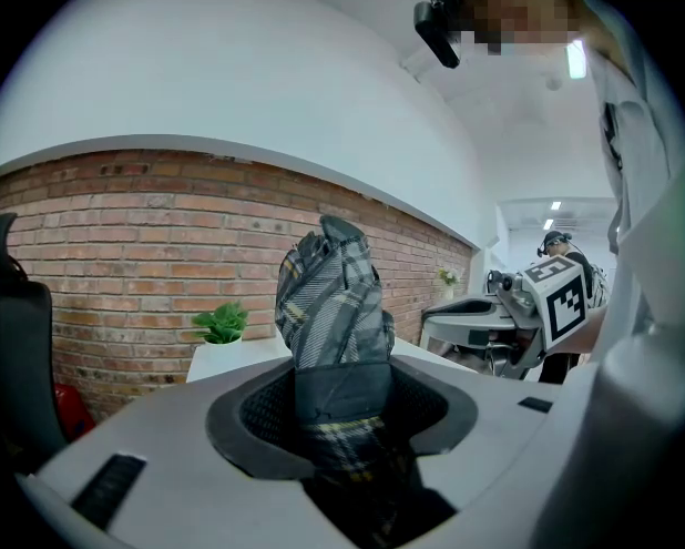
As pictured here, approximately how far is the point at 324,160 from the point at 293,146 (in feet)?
0.426

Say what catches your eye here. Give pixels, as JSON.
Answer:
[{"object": "umbrella", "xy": [330, 304]}]

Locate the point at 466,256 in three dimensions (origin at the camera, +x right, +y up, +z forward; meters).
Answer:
(1.678, 0.245, 1.966)

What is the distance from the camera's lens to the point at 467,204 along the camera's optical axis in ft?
4.836

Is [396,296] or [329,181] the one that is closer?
[329,181]

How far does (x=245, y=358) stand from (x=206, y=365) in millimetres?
132

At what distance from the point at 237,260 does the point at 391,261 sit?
873mm

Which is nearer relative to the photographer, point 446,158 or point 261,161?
point 261,161

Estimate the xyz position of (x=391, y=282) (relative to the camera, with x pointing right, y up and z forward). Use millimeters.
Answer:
(329, -52, 1089)

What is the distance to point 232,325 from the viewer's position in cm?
42.4

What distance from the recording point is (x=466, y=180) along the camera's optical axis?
4.764 ft

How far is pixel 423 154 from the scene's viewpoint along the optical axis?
959 millimetres

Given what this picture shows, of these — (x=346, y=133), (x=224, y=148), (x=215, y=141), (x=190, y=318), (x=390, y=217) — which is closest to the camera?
(x=215, y=141)

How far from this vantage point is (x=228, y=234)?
54.8cm

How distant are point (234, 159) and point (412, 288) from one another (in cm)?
134.8

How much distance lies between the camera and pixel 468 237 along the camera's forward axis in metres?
1.546

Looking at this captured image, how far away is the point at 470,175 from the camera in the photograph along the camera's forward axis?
155.3 cm

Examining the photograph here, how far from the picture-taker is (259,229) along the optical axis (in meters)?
0.611
